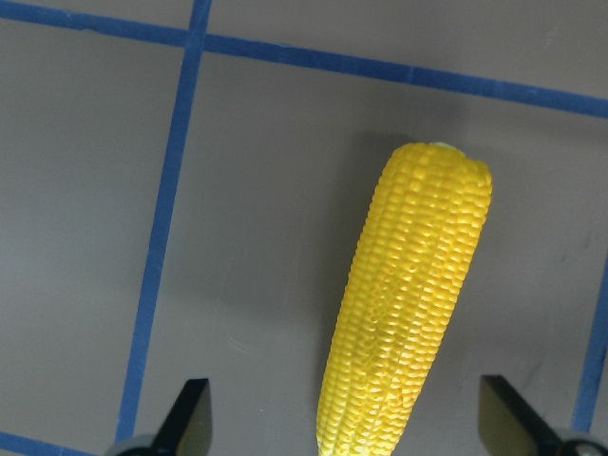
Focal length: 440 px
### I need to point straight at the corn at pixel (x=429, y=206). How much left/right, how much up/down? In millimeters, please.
right by 40, up by 64

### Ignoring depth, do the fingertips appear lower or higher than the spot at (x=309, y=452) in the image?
higher

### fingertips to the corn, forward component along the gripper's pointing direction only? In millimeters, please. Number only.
32

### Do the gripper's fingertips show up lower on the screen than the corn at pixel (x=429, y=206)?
yes

